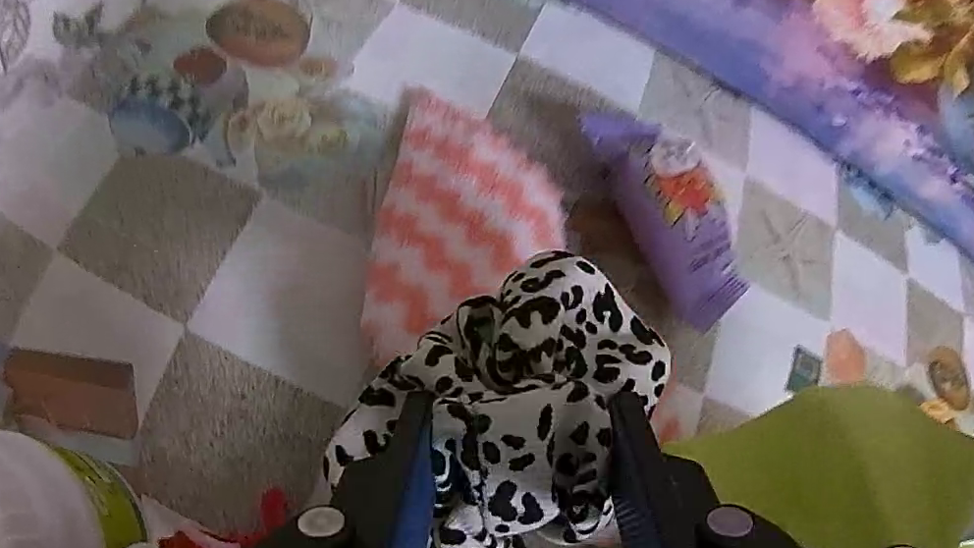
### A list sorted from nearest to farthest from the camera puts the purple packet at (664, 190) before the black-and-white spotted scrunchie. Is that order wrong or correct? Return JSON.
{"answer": "wrong"}

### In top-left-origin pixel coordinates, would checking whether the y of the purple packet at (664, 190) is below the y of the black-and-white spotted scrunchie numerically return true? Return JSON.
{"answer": "yes"}

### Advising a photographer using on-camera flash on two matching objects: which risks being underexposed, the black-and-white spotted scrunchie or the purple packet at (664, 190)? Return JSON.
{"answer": "the purple packet"}

